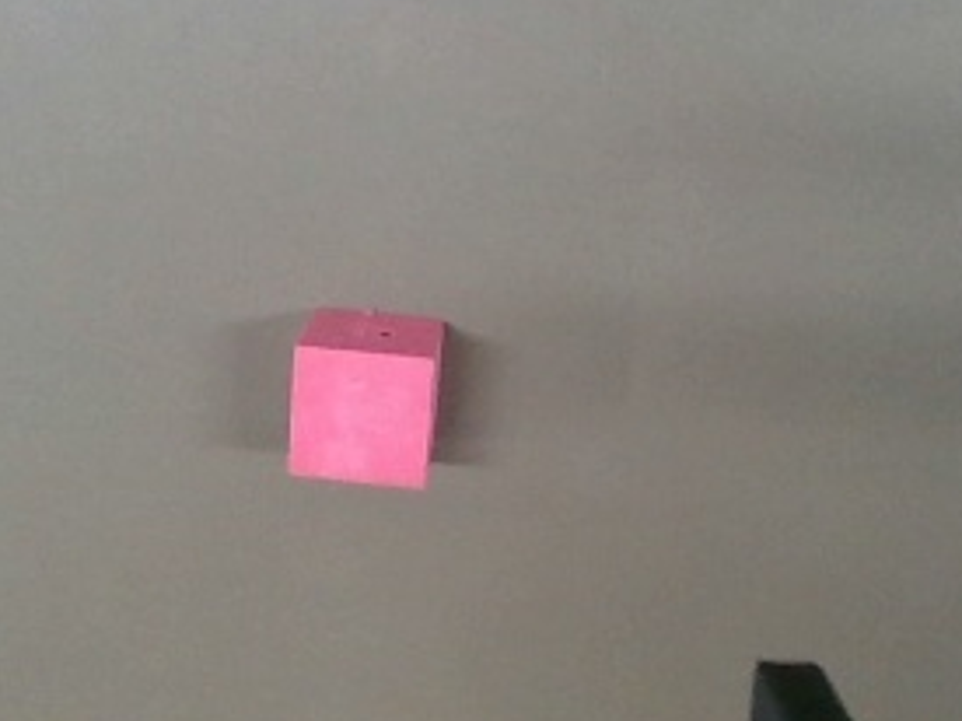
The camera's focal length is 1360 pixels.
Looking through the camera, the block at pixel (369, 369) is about 23 in away.
